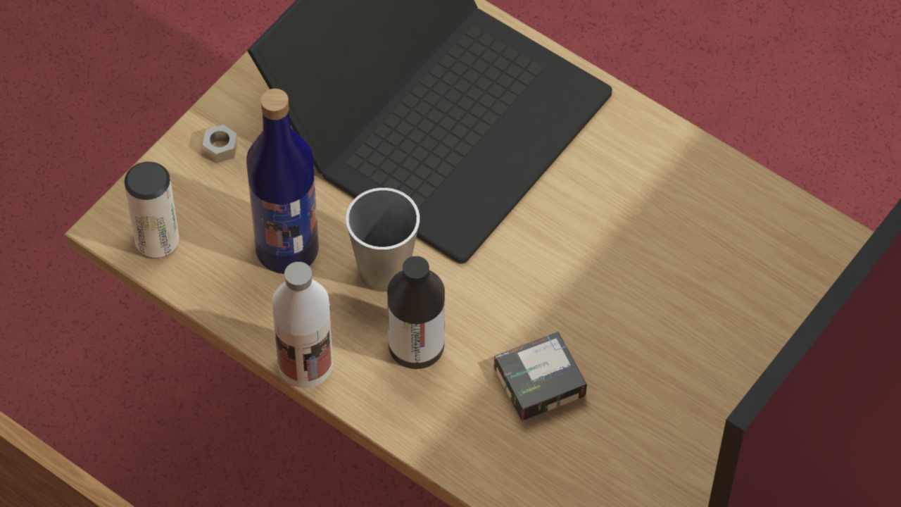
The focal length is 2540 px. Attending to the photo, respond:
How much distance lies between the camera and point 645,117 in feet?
10.35

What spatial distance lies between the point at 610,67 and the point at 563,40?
3.52 inches

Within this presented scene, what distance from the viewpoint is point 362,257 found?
2.95m

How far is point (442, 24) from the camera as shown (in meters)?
3.19

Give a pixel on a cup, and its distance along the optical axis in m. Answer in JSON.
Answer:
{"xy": [381, 234], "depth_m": 3.020}

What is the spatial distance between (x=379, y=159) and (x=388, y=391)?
1.039 feet

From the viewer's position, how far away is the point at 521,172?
3.10 meters

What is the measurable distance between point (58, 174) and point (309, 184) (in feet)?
3.48

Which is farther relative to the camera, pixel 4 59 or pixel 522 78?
pixel 4 59

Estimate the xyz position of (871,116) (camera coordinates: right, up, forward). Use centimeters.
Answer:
(65.1, 21.2, 393.9)

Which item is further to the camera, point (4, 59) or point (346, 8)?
point (4, 59)

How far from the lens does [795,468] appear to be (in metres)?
2.64

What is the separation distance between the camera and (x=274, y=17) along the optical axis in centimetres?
403.3

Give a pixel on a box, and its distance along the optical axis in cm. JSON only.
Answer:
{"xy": [540, 376], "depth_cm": 292.4}

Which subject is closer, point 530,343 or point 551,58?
point 530,343

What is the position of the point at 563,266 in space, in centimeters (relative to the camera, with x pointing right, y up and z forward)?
(13.5, -1.6, 303.8)

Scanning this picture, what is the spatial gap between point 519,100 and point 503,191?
138 millimetres

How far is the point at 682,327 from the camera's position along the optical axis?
2.99m

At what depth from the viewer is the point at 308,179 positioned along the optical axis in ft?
9.50
